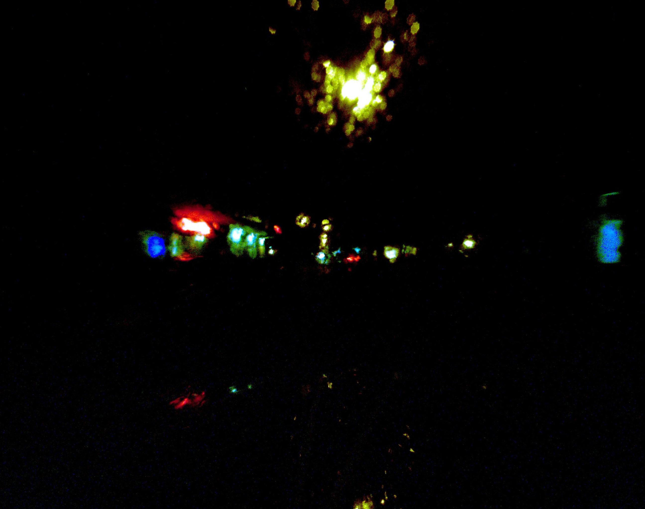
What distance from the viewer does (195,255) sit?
14364mm

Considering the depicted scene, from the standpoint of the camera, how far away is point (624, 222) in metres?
6.68

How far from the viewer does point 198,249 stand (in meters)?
13.9

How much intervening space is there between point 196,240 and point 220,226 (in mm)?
1850

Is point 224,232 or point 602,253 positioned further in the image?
point 224,232

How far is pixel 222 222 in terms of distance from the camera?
1383 centimetres

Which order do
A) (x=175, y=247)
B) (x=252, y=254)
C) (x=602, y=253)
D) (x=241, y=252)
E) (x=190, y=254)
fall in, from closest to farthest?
1. (x=602, y=253)
2. (x=175, y=247)
3. (x=190, y=254)
4. (x=241, y=252)
5. (x=252, y=254)

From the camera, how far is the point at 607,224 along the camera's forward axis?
6.67 m

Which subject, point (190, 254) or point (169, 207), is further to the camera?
point (190, 254)

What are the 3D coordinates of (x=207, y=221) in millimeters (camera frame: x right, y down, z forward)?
(-6761, -2082, 13218)

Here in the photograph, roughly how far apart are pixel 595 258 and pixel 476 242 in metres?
5.38

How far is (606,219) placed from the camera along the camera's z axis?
6709mm

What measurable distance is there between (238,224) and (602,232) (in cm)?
1710

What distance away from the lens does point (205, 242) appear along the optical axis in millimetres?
14675

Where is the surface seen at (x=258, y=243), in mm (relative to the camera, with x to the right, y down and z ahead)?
(-7230, -1543, 25093)

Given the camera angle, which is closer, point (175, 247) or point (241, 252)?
point (175, 247)

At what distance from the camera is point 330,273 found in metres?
20.4

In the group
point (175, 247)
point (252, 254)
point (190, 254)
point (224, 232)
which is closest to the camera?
point (175, 247)

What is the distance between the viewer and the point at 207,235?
13834 mm

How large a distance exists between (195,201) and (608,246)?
16.8 meters

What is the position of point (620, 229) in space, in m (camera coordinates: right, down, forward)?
(8.96, -0.84, 6.84)

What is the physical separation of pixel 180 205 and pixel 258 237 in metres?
15.2

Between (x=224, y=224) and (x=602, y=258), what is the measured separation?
17.8 m
